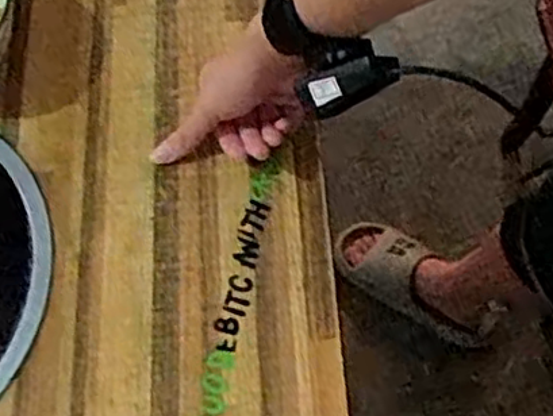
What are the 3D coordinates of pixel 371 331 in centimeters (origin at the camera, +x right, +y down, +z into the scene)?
(15.5, 20.3, 136.7)

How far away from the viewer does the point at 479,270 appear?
1318mm

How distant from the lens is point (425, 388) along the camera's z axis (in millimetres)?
1363

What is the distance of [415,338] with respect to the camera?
53.92 inches

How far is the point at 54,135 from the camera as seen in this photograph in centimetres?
67.3

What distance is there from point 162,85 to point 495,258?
79.0 centimetres

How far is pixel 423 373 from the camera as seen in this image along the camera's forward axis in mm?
1365

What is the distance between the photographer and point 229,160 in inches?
25.56

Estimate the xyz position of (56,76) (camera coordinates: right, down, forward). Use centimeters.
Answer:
(-19.0, -11.3, 68.9)

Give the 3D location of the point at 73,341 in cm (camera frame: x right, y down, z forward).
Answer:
(-14.9, 9.7, 59.9)

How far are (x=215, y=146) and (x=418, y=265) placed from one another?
74.0 cm

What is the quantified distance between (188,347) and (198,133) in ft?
0.549

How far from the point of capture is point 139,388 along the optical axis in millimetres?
579

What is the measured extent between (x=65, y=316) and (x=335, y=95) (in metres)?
0.260

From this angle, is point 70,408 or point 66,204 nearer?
point 70,408

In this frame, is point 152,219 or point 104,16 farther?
point 104,16

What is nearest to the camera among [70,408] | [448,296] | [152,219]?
[70,408]

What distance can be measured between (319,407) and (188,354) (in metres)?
0.099

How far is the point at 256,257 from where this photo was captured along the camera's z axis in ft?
2.039

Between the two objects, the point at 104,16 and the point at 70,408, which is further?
the point at 104,16

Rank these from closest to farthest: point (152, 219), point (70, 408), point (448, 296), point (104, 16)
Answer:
point (70, 408) → point (152, 219) → point (104, 16) → point (448, 296)

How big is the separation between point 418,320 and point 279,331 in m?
0.820

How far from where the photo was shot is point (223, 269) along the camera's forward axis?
61.8 centimetres
